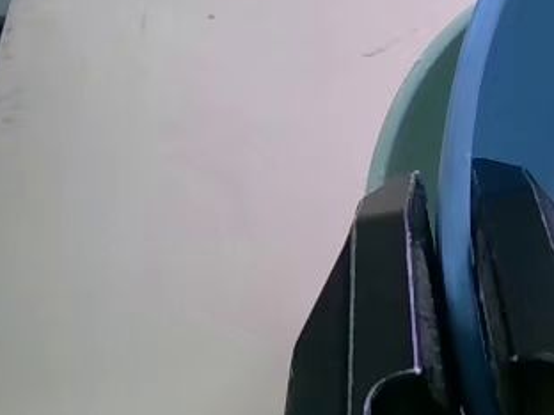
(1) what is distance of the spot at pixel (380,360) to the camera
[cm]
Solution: Approx. 6.3 cm.
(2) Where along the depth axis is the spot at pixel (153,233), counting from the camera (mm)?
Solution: Approx. 218 mm.
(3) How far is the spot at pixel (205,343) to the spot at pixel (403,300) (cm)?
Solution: Approx. 13.8 cm.
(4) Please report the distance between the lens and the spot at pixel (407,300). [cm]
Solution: Approx. 6.7 cm.
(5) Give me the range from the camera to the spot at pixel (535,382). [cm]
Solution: Approx. 6.0 cm.
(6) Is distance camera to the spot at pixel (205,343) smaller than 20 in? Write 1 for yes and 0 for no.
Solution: 1
